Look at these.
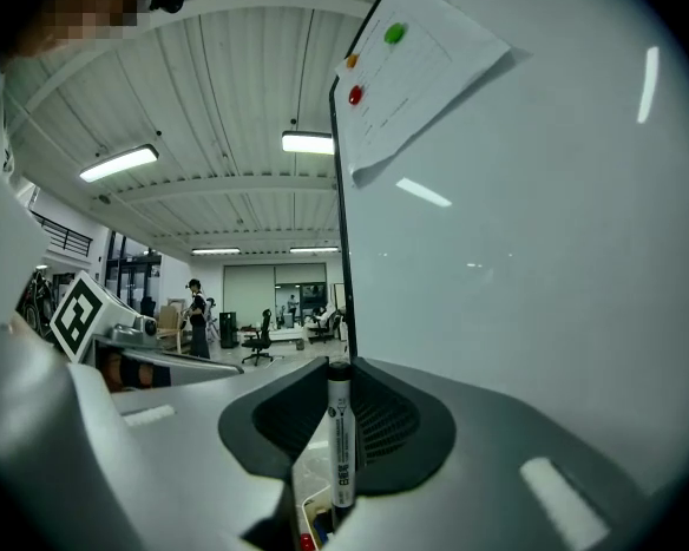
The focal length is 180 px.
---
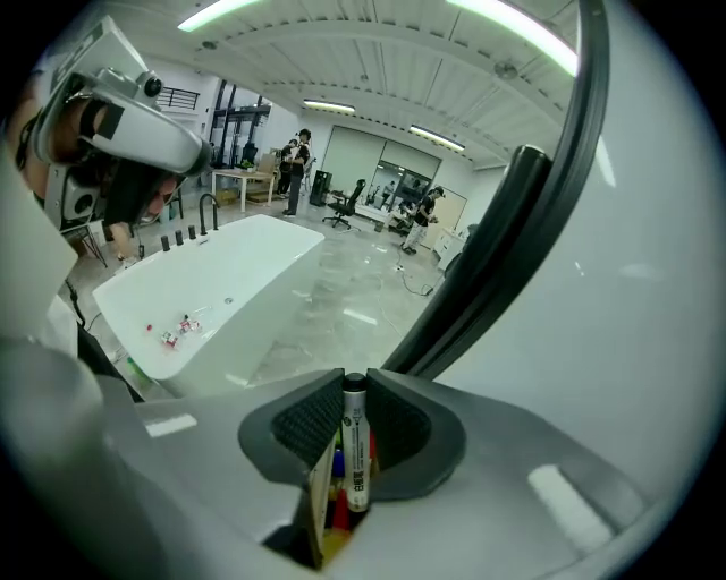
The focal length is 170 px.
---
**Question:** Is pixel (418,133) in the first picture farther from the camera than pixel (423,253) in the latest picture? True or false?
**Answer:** False.

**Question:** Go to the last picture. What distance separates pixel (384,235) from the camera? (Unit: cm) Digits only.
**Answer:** 416.6

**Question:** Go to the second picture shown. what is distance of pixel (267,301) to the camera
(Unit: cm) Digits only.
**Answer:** 87.9

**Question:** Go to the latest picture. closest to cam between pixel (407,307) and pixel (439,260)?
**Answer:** pixel (407,307)

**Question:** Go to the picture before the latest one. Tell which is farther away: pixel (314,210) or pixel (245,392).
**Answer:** pixel (314,210)

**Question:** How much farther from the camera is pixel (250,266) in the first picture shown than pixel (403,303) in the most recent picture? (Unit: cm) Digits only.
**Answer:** 199.3

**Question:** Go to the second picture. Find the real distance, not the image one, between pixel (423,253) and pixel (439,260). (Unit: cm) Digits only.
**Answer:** 43.1

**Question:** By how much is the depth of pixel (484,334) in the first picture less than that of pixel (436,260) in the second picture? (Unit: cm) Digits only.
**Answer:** 381.5

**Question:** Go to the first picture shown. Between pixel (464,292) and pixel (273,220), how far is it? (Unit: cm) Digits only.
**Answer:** 358.7

